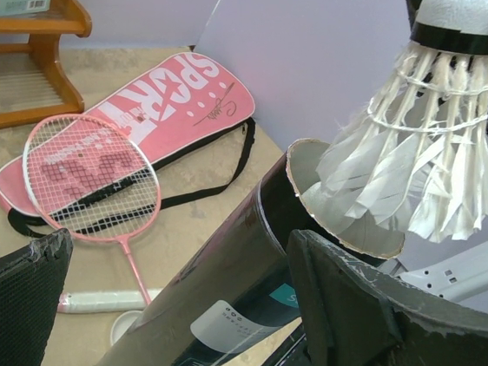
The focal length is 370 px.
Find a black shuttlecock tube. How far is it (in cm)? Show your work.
Position in the image: (226, 303)
Opposite edges: (196, 253), (279, 327)
Size in pixels = sqrt((279 - 196)**2 + (327 - 253)**2) = 111 px
Actual size ~ 6.3 cm
Distance = focal length * actual size / size in pixels = 370 * 6.3 / 111 = 21.0 cm
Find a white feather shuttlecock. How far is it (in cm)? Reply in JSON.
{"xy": [408, 173], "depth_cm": 12.4}
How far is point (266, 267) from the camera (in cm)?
17.9
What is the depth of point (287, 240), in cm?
16.2
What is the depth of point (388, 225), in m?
0.134
